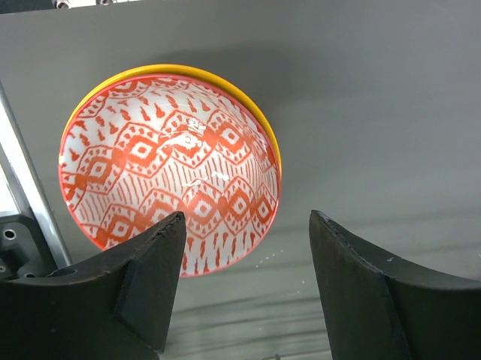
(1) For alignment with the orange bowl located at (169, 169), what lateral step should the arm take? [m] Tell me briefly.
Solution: For the orange bowl: 0.052 m to the left.
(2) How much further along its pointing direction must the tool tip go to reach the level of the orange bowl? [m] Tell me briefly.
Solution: Close to 0.052 m.
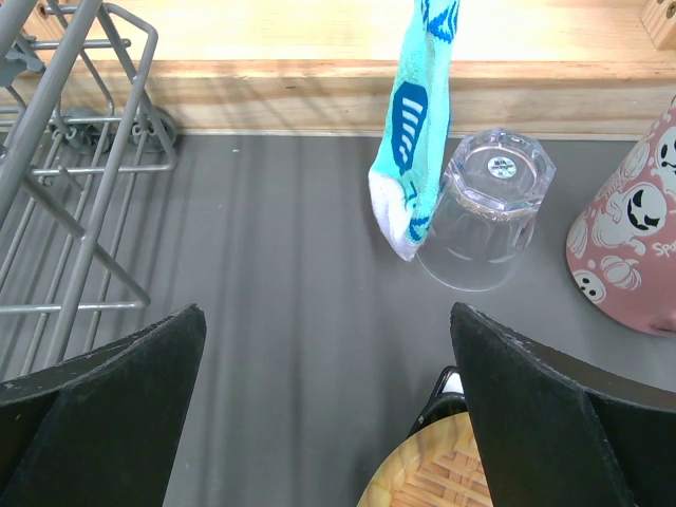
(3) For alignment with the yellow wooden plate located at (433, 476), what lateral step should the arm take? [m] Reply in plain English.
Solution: For the yellow wooden plate located at (433, 476): 0.038 m to the right.
